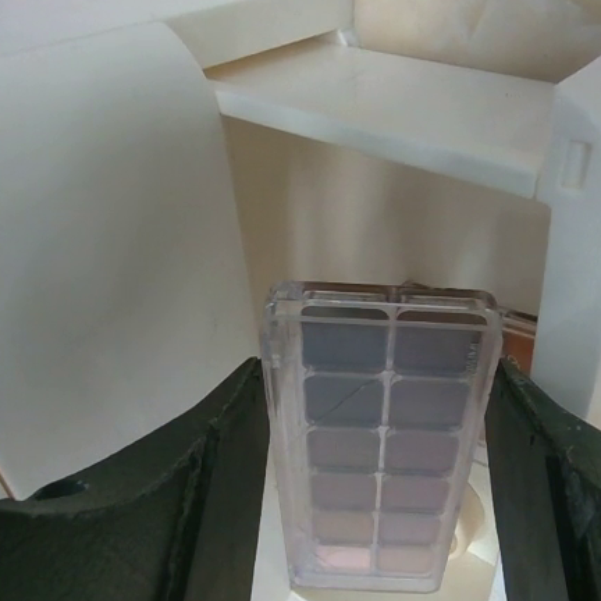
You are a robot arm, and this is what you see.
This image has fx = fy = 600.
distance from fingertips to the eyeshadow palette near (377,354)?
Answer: 1.4 centimeters
